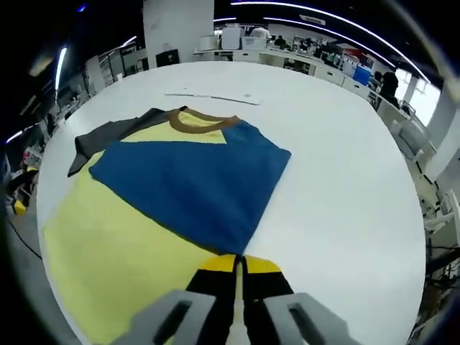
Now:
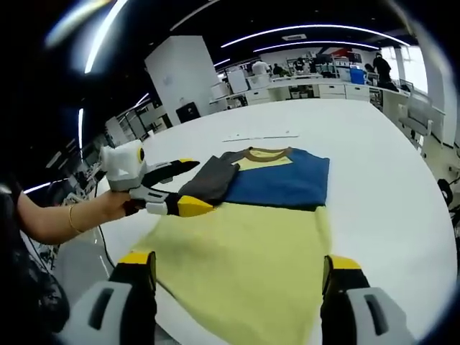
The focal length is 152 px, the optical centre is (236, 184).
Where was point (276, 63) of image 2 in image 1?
[281, 35]
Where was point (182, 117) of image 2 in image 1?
[160, 63]
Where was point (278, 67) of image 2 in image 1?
[282, 40]
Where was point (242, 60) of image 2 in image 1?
[248, 23]
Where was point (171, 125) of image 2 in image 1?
[147, 69]
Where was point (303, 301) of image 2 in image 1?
out of view
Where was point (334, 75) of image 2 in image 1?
[337, 67]
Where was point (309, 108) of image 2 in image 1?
[293, 80]
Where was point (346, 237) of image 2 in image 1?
hidden
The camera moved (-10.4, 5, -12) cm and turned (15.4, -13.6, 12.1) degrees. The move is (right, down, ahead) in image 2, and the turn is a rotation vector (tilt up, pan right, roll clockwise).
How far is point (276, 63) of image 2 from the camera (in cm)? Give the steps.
Same point in image 1: (281, 35)
Lens distortion: too large to triangulate
Estimated depth ≈ 456.1 cm
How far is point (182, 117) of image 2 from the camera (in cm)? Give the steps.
Same point in image 1: (160, 63)
Lens distortion: too large to triangulate
Estimated depth ≈ 251.3 cm
